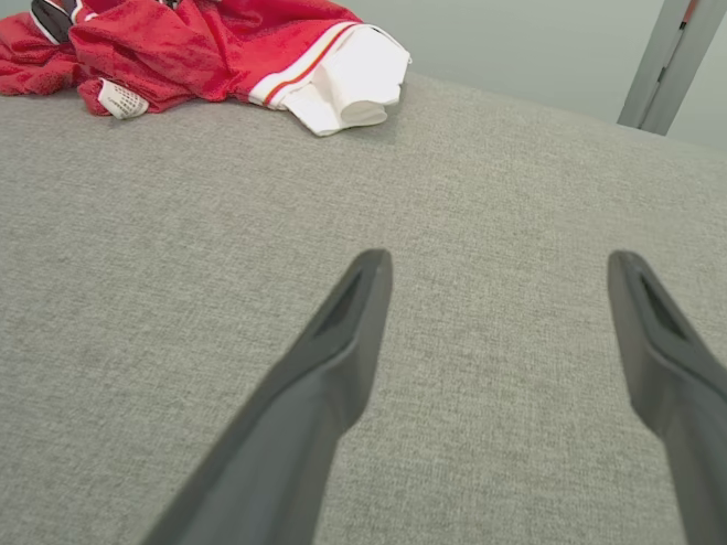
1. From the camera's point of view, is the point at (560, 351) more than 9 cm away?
yep
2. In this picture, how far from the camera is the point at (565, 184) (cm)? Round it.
31
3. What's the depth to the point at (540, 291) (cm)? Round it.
24
